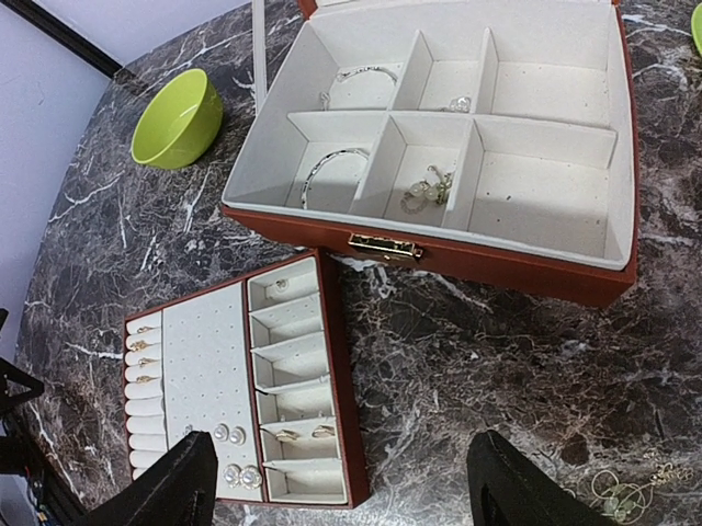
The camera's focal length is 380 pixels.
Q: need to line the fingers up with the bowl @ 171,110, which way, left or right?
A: Left.
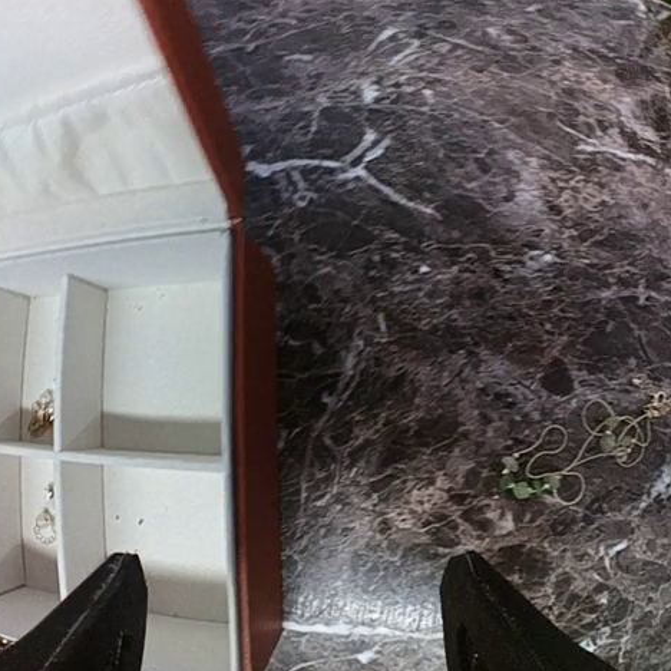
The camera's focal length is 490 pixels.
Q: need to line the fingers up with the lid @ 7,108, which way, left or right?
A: Left.
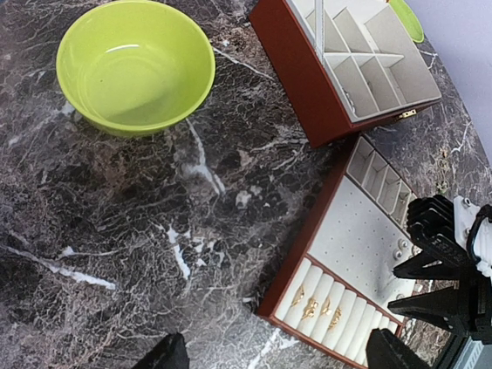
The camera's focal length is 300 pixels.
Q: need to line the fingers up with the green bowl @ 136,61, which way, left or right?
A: Left.
